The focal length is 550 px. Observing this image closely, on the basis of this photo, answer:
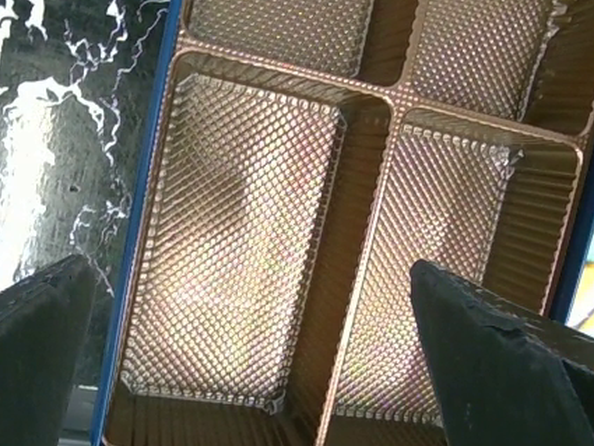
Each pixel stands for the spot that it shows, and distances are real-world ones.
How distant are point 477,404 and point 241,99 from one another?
19.2 cm

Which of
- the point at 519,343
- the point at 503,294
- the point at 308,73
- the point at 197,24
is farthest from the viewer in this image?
the point at 503,294

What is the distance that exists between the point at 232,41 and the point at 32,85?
3.99 inches

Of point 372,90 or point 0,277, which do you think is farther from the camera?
point 0,277

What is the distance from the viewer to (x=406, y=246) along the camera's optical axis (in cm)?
30.4

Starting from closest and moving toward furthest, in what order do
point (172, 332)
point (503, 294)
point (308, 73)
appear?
1. point (308, 73)
2. point (172, 332)
3. point (503, 294)

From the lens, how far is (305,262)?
0.29 m

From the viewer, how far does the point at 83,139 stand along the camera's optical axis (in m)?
0.27

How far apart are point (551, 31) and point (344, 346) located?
204mm

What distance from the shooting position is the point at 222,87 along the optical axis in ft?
0.86

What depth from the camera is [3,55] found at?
25.2 centimetres

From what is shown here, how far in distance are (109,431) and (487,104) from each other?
9.92 inches

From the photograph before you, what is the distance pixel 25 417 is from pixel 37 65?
203 millimetres

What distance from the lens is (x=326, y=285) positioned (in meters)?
0.28

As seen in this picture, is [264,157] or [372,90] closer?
[372,90]

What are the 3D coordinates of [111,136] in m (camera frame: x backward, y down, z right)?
(-0.272, -0.044, -0.095)

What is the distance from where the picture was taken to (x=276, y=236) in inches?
11.20

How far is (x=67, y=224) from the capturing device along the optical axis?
0.899 ft

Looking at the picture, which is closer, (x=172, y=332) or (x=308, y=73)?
(x=308, y=73)

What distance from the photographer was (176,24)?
0.653 ft

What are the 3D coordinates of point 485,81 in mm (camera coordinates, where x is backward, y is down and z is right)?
(-299, -77, 102)

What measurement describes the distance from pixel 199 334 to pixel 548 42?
245 millimetres

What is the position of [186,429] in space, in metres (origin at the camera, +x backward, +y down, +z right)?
(-0.259, 0.098, -0.053)
